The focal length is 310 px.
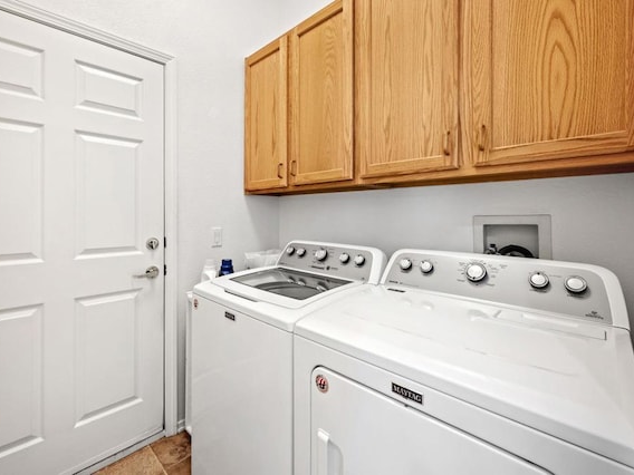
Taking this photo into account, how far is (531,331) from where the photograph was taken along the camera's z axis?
0.86 m

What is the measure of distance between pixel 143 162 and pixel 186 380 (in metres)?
1.23

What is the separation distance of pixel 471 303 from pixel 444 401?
1.78ft

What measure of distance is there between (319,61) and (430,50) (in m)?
0.60

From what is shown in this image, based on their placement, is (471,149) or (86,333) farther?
(86,333)

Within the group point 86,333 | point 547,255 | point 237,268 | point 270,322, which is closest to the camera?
point 270,322

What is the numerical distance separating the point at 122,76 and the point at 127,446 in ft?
6.37

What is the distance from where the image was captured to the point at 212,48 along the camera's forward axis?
1.88 m

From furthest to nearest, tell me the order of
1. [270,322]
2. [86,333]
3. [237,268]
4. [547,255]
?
1. [237,268]
2. [86,333]
3. [547,255]
4. [270,322]

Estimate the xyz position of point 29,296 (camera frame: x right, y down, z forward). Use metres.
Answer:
(-1.27, 0.26, 1.32)

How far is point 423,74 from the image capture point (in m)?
1.21

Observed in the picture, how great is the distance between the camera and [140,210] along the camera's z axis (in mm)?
1624

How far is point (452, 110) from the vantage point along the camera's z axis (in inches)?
45.2

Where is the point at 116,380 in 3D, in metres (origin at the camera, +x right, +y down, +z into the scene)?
(-1.04, 0.75, 1.57)

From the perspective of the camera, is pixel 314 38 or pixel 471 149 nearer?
pixel 471 149

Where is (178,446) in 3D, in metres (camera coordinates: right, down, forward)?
(-0.77, 1.15, 1.67)

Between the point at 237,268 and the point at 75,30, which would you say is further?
the point at 237,268

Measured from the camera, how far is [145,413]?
1.67m

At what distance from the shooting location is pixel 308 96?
5.38 feet

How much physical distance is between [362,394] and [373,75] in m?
1.26

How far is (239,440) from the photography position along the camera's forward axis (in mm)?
1126

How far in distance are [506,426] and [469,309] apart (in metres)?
0.51

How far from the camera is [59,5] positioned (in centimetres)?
136
